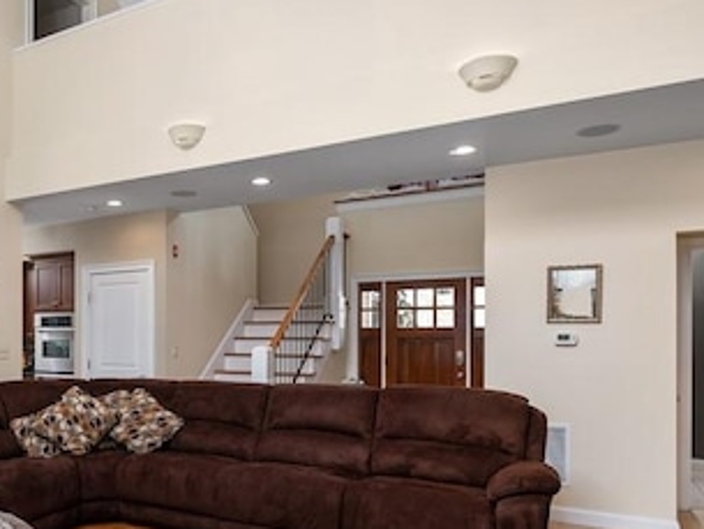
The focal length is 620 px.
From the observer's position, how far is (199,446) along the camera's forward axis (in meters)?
4.16

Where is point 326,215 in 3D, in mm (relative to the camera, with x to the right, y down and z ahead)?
(-427, -638, 8857)

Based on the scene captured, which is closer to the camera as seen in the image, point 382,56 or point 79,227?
point 382,56

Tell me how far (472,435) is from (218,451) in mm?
1654

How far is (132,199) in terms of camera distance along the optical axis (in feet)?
17.4

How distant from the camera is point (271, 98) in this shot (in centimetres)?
423

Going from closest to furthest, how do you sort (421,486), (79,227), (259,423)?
(421,486), (259,423), (79,227)

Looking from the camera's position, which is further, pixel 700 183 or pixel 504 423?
pixel 700 183

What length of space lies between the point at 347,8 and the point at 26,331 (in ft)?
17.2

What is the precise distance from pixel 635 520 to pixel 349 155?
10.0 ft

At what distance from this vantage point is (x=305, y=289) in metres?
6.96

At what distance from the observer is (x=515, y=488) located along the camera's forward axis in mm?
3190

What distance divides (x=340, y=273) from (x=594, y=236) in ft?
11.7

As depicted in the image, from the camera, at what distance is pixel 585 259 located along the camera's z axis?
4.72 m

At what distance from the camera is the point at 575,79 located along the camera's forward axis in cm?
365

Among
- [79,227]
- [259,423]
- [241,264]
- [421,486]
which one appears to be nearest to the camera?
[421,486]

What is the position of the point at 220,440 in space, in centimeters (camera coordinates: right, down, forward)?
(-93, 124, 418)

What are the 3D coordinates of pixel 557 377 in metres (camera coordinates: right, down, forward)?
(1.36, 0.82, 4.70)

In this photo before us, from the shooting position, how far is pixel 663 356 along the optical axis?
179 inches

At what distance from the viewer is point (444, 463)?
372 centimetres

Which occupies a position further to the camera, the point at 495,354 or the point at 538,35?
the point at 495,354

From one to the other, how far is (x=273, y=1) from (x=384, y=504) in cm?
325

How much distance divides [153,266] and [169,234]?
1.25 ft
